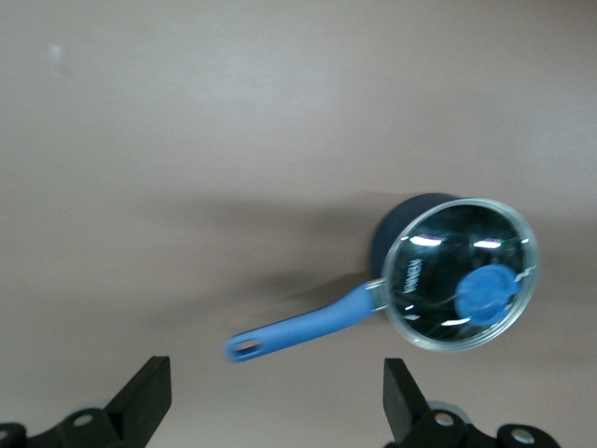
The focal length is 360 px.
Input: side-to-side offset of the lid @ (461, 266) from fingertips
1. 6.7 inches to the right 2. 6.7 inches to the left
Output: 1. 6.7 inches to the right
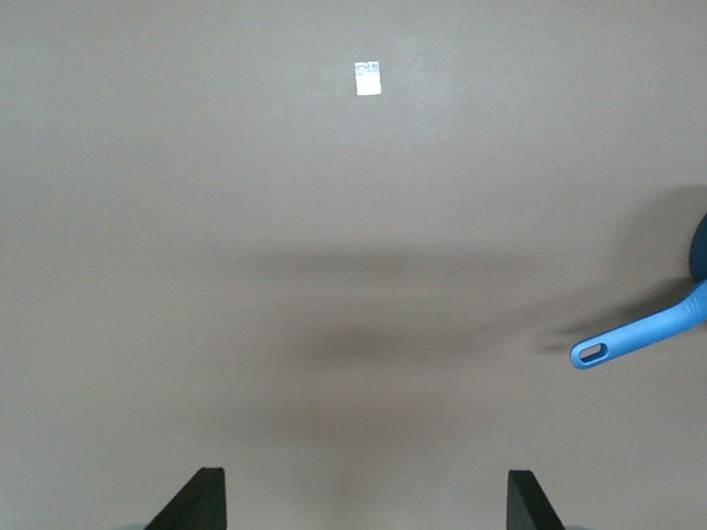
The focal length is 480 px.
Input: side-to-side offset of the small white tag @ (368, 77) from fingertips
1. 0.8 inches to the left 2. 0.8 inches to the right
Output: 1. 0.8 inches to the left
